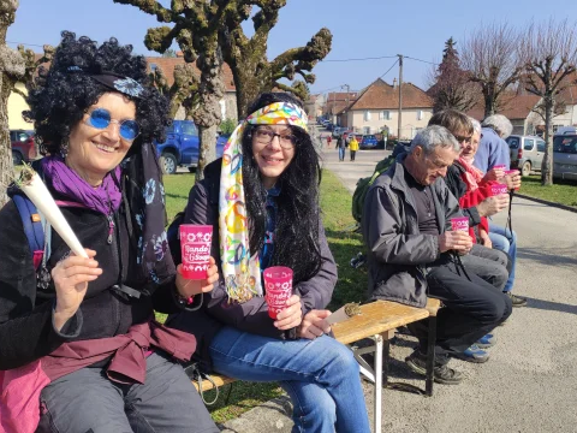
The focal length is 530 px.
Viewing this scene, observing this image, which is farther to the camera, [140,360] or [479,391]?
[479,391]

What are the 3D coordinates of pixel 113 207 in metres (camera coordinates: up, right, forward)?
(0.04, -0.68, 2.01)

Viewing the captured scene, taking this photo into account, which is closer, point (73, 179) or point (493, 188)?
point (73, 179)

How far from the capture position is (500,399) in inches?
138

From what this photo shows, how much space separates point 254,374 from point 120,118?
1.24m

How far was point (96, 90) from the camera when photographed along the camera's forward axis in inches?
75.3

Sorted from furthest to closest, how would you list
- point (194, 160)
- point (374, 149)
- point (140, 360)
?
point (374, 149), point (194, 160), point (140, 360)

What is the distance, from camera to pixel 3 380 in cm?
176

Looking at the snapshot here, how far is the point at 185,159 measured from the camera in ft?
61.0

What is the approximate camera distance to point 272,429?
297 cm

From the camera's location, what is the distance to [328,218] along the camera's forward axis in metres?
9.49

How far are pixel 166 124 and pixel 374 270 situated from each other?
1.91 m

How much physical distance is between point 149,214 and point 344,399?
1.14 metres

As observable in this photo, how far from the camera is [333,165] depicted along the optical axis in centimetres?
2580

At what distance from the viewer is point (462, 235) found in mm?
3429

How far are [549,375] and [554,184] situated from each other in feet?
48.6

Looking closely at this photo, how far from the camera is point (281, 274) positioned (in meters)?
2.11

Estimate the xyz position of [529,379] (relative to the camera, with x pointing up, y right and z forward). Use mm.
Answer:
(-1131, 1667, 3790)

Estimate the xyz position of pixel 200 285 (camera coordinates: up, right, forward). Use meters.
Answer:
(-0.28, -0.36, 2.12)

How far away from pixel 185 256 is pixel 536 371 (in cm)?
307

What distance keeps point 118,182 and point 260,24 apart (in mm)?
9092

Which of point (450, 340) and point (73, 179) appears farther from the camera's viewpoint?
point (450, 340)

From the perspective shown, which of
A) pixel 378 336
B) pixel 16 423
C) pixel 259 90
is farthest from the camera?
pixel 259 90
